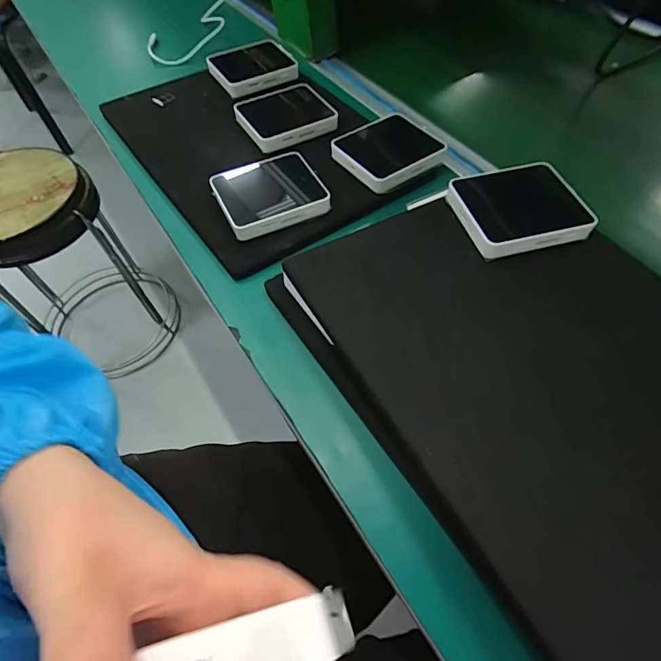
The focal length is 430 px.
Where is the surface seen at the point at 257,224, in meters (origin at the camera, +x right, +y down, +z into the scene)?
(-0.067, -0.097, 0.392)

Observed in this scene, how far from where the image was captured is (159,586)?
0.16m

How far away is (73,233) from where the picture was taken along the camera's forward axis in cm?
84.3

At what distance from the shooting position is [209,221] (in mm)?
427

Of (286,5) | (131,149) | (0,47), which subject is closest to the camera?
(131,149)

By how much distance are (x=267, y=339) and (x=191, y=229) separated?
0.15 metres

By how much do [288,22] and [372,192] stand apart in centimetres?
37.0

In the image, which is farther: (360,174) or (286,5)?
(286,5)

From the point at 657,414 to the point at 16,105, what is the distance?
2585 millimetres

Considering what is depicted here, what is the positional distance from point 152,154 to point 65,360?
358 mm

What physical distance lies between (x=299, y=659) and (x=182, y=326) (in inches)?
48.20

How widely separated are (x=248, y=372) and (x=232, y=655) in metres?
1.13

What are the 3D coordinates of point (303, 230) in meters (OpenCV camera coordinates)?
(-0.026, -0.096, 0.409)

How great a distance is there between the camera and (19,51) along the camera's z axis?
2.10m

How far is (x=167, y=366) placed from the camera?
1.22m

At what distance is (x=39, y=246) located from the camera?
0.81 metres

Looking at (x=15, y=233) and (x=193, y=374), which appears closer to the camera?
(x=15, y=233)

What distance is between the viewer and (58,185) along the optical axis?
870mm

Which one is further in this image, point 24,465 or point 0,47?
point 0,47

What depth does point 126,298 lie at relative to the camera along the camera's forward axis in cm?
116.6

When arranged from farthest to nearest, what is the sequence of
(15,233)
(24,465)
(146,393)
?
(146,393) > (15,233) > (24,465)

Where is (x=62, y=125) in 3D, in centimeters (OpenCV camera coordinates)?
(-108.4, -83.1, 172.8)

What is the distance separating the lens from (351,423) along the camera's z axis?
0.31m
